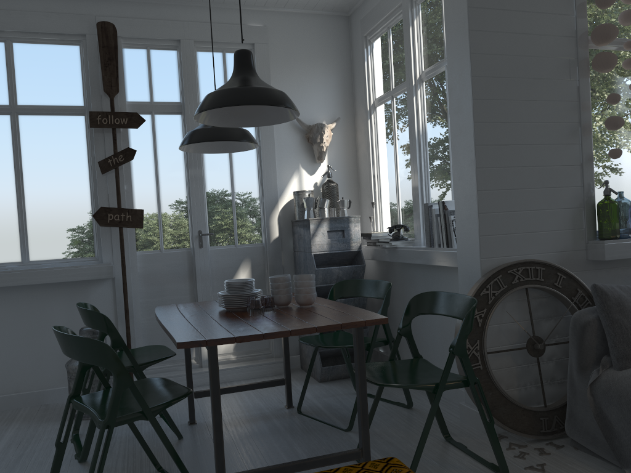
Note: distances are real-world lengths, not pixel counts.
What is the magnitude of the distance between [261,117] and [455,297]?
5.63ft

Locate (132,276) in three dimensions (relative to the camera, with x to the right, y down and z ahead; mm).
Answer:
(-1720, 280, 5126)

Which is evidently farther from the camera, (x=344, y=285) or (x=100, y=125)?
(x=100, y=125)

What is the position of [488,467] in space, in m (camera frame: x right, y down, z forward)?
(0.99, 1.26, 3.11)

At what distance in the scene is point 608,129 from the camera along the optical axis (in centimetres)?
377

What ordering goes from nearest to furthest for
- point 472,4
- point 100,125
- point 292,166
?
point 472,4 → point 100,125 → point 292,166

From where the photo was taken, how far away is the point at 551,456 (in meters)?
3.22

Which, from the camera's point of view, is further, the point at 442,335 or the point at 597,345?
the point at 442,335

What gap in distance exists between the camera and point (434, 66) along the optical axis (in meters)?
4.37

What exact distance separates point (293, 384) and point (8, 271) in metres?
2.66

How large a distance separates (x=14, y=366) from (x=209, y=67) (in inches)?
130

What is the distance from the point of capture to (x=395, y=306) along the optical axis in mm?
5207

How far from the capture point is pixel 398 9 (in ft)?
15.7

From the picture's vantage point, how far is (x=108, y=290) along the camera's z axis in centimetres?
506

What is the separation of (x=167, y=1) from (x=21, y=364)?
359 cm

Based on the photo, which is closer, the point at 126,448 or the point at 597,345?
the point at 597,345

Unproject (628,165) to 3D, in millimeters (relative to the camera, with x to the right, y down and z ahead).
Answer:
(2319, -600, 4043)

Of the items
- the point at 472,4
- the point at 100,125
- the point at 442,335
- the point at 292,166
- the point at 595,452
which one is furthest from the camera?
the point at 292,166

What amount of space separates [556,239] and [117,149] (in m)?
3.75

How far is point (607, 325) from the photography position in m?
3.18

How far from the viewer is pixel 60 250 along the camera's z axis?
4.99 meters

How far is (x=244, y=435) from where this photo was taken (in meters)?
3.85

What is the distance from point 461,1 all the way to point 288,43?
7.85 feet
